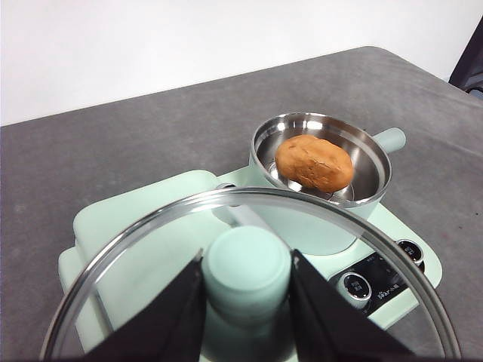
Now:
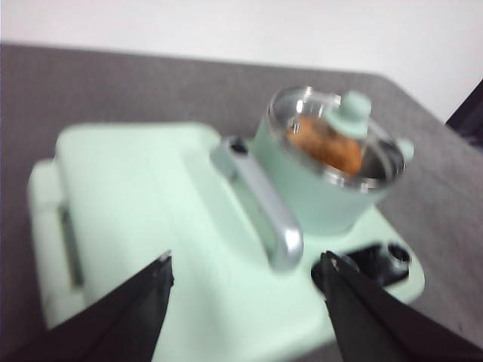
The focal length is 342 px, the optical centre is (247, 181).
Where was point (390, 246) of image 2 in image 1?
[400, 243]
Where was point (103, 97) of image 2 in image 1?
[107, 154]
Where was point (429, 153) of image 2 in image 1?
[433, 120]
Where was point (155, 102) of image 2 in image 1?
[155, 145]
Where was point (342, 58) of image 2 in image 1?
[327, 43]
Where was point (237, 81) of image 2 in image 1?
[228, 99]
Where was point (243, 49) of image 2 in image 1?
[227, 64]
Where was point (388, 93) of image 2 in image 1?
[382, 65]
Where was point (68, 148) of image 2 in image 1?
[84, 229]
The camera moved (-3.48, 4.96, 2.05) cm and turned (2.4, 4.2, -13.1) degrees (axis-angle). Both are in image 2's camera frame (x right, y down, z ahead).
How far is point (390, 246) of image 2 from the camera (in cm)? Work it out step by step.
Same point in image 1: (400, 243)
Lens distortion: small
With the camera's turn undone = (400, 243) rotated by (-2.4, -4.2, 13.1) degrees = (353, 286)
Disparity in y = 286 − 246 = 40 px
Pixels from centre = 286 − 181 = 105 px
Depth = (focal length × move down − pixels from centre × move ahead) / disparity = (342 × 4.96 − 105 × 2.05) / 40 = (1696.32 − 215.25) / 40 = 1481.07 / 40 = 37.0 cm
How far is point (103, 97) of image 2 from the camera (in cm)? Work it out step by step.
Same point in image 1: (107, 154)
Lens distortion: small
With the camera's turn undone = (107, 154) rotated by (-2.4, -4.2, 13.1) degrees = (86, 133)
Disparity in y = 133 − 97 = 36 px
Pixels from centre = 133 − 181 = -48 px
Depth = (focal length × move down − pixels from centre × move ahead) / disparity = (342 × 4.96 − (-48) × 2.05) / 36 = (1696.32 − (-98.4)) / 36 = 1794.72 / 36 = 49.9 cm
